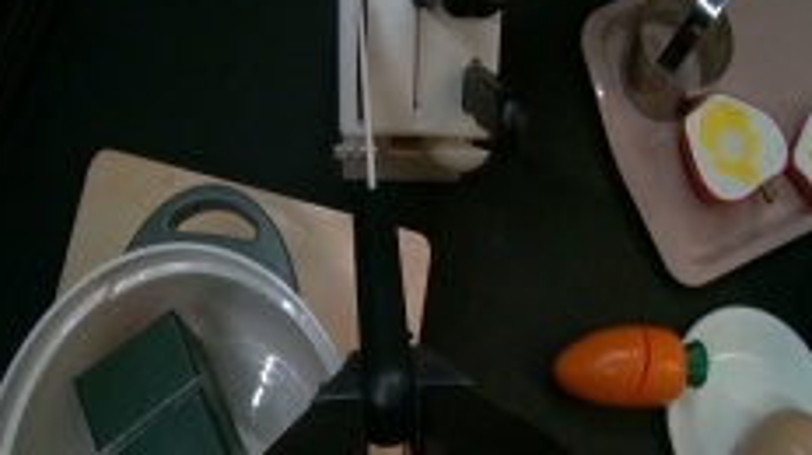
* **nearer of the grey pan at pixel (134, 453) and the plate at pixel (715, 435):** The grey pan
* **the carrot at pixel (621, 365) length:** 8 centimeters
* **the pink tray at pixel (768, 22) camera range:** 35 centimeters
